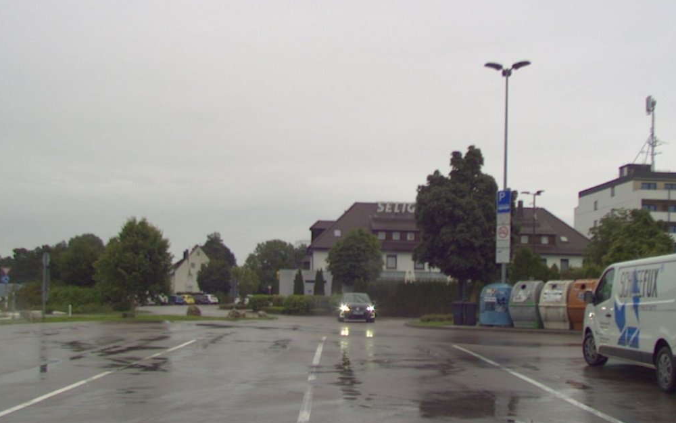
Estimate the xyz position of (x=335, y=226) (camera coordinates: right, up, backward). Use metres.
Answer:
(-0.34, -1.71, -78.05)

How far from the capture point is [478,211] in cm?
2886

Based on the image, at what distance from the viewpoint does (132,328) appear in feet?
84.4

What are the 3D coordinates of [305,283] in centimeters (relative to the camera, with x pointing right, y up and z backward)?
(-337, -728, -6997)

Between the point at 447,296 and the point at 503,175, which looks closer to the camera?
the point at 503,175

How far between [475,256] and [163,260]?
17.9 m

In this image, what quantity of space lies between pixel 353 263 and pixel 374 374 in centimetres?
4803

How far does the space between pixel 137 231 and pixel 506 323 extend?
71.7ft

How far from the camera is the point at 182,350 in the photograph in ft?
52.8

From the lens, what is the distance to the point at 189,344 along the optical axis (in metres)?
18.2

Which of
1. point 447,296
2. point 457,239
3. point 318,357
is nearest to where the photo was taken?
point 318,357

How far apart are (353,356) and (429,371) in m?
3.08

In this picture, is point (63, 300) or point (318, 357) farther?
point (63, 300)

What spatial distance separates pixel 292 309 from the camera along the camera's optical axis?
183ft

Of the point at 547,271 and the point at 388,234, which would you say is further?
the point at 388,234

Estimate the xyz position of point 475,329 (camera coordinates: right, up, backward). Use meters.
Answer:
(5.06, -4.21, -24.71)

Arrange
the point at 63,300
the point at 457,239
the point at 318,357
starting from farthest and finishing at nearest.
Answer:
the point at 63,300 → the point at 457,239 → the point at 318,357

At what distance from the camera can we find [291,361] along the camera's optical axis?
13.8 metres

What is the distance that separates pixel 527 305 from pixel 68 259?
170 feet

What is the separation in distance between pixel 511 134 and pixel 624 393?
16832mm

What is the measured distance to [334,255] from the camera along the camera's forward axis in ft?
199

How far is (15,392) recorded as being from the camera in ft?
30.2

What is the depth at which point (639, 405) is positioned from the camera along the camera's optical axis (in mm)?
10580
